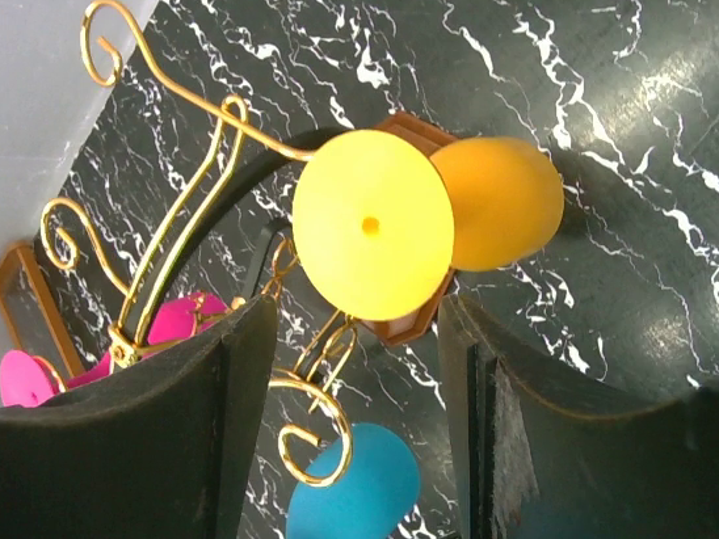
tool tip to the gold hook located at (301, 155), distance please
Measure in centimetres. 9.6 cm
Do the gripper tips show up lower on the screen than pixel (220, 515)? no
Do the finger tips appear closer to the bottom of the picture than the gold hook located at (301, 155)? yes
